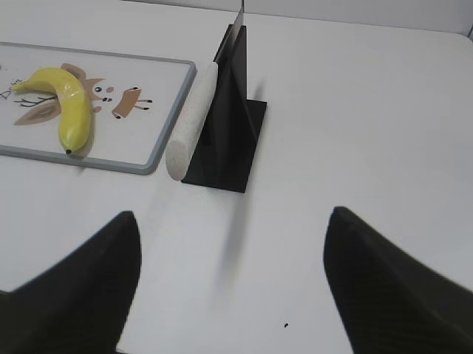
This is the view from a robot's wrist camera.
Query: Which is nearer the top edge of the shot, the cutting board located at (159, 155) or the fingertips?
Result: the cutting board located at (159, 155)
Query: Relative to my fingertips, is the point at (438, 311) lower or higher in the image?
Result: lower
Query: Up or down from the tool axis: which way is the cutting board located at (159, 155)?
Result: down
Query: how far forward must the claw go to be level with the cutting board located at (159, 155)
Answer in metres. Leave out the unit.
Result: 0.319
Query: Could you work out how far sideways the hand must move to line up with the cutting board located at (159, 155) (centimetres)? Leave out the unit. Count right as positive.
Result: -8.8
